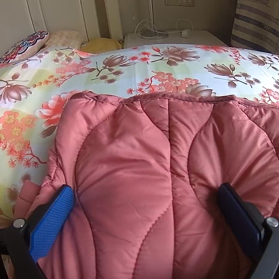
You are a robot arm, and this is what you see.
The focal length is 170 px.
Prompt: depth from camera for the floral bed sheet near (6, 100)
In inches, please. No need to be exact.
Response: It's about 9 inches away.

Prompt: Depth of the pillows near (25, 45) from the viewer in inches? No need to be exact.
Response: Roughly 23 inches.

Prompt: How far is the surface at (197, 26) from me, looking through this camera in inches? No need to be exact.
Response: Maybe 35 inches.

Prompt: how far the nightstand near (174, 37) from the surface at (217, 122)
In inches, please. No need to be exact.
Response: ~35 inches

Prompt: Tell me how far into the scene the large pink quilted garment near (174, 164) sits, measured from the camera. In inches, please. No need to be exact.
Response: 4 inches.

